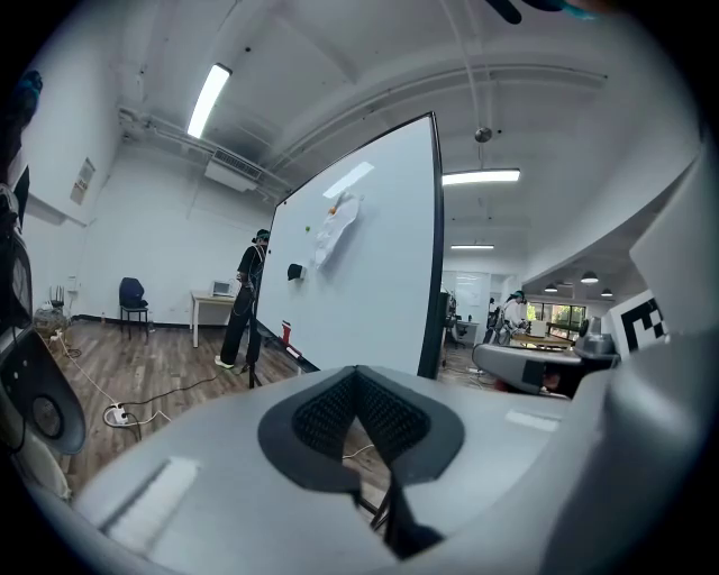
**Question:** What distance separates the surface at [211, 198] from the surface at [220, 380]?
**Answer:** 310 centimeters

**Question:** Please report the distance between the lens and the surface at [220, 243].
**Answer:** 266 centimeters

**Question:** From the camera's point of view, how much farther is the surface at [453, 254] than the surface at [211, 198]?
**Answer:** 271 centimeters

